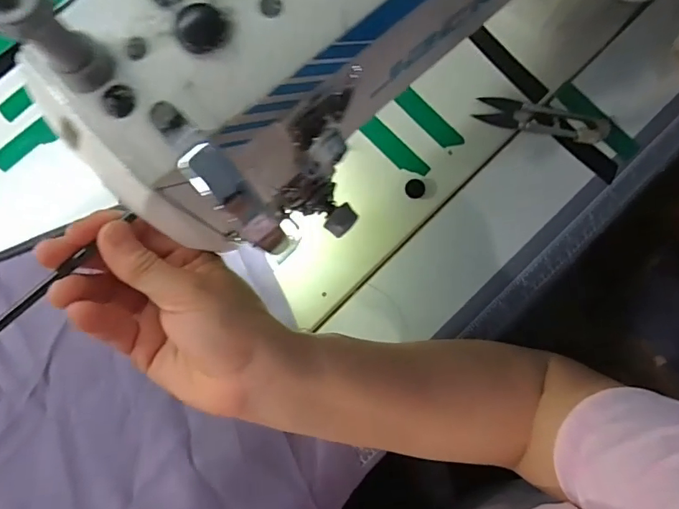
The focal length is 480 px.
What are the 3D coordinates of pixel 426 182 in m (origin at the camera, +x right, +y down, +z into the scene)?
(0.069, -0.057, 0.376)

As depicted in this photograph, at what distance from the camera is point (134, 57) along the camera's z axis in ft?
0.537

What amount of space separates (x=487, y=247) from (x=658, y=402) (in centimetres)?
15.3

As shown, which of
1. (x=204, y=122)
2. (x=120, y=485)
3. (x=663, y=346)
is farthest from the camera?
(x=663, y=346)

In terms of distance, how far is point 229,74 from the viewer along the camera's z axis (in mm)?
163

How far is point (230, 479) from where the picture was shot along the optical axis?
0.350 m

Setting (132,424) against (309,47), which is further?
(132,424)

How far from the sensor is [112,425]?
0.356 m

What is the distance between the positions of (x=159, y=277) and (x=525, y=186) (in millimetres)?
274

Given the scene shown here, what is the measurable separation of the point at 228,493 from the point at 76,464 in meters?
0.111

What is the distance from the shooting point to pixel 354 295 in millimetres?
370

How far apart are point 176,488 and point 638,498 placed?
0.959 ft

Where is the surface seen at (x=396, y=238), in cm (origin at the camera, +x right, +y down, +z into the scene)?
(4.5, -1.3, 37.5)

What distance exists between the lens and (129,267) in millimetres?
248

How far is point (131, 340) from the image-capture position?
26.8cm

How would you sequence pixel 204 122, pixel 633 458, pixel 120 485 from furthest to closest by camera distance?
pixel 120 485
pixel 633 458
pixel 204 122

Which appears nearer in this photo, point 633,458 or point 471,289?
point 633,458

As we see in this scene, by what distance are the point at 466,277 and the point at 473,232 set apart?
0.118 feet

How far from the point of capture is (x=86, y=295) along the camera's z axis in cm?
25.2

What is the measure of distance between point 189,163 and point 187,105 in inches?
1.20

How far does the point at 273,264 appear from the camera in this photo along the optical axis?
1.231 ft

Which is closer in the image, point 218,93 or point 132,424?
point 218,93

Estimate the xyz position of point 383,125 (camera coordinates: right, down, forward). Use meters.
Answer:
(0.035, -0.102, 0.381)
